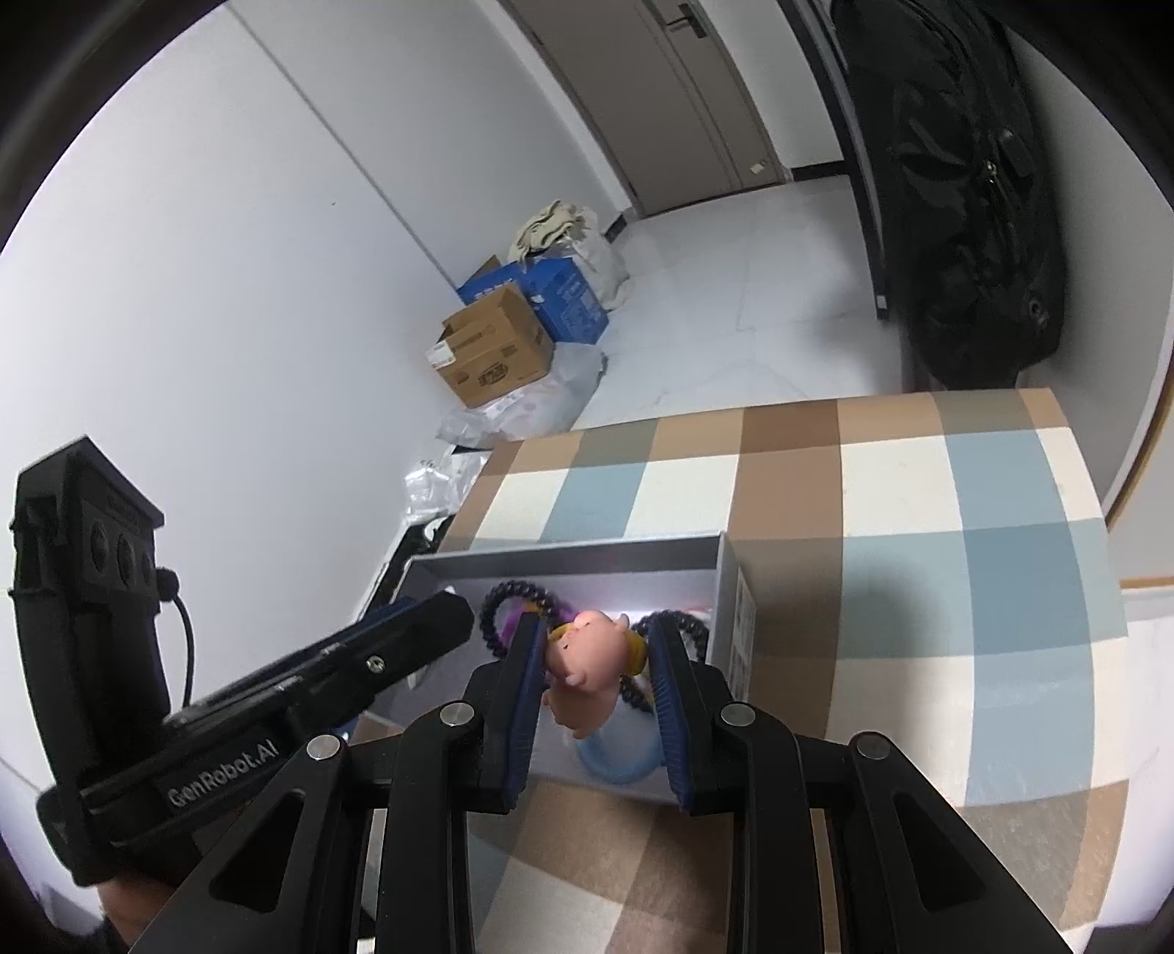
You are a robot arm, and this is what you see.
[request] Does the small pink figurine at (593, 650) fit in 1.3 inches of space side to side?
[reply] yes
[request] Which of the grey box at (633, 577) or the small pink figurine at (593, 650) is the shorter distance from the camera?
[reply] the small pink figurine
